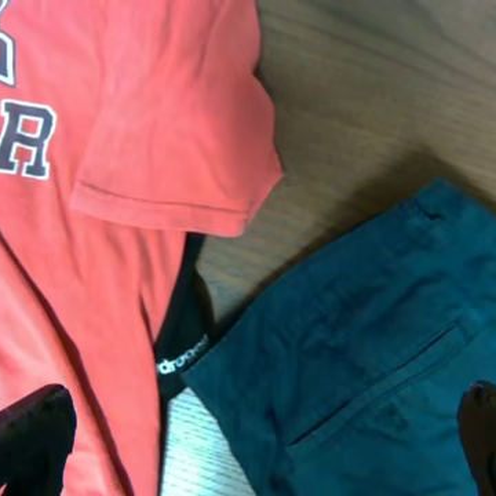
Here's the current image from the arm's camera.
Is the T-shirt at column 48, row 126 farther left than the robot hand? Yes
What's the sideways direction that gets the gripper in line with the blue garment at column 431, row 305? Right
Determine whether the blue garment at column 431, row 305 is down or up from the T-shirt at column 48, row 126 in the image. Down
